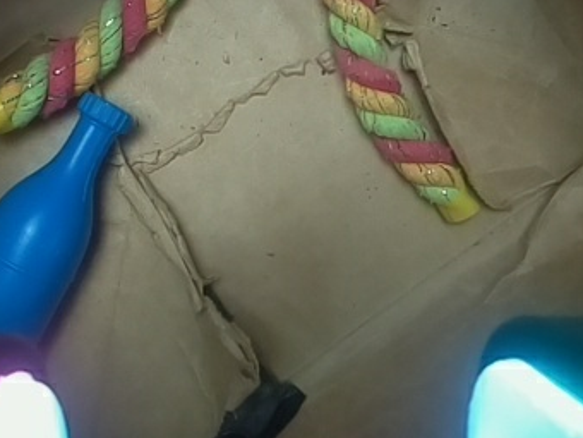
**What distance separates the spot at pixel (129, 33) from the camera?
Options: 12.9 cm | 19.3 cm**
19.3 cm

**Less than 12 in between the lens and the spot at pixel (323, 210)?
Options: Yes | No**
Yes

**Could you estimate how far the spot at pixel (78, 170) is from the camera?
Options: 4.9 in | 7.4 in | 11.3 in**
7.4 in

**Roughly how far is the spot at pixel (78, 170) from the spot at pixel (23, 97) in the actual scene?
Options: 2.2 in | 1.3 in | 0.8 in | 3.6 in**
1.3 in

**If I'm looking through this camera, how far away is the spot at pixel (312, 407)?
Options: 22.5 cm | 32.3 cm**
22.5 cm

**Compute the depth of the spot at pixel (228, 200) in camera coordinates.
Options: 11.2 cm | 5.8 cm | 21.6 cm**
21.6 cm

